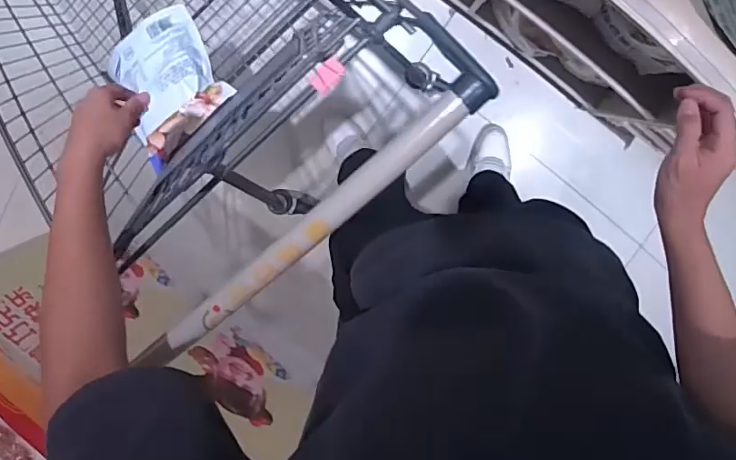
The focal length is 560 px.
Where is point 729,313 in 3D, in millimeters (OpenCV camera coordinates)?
(317, 85, 413)

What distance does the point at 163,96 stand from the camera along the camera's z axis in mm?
868

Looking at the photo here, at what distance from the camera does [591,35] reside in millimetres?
887

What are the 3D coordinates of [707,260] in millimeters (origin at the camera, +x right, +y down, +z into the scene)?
(294, 37, 420)

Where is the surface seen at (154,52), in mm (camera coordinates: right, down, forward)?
(-363, -297, 865)

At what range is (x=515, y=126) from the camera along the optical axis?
1.350 m

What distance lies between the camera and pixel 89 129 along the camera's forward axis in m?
0.490

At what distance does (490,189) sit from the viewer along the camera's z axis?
1280 mm

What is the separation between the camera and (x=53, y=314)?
15.45 inches

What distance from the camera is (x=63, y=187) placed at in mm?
460

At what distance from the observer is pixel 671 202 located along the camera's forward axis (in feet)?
1.387

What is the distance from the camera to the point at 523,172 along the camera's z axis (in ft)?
4.538
